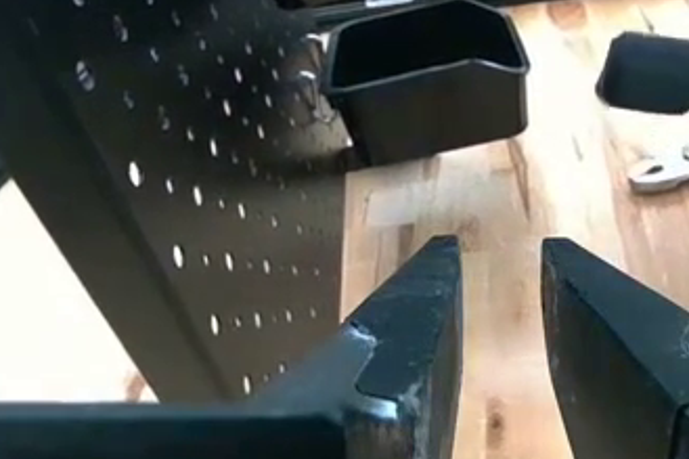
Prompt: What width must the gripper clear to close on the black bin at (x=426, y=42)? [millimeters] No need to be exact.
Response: 106

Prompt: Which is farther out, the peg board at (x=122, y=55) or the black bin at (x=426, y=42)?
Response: black bin

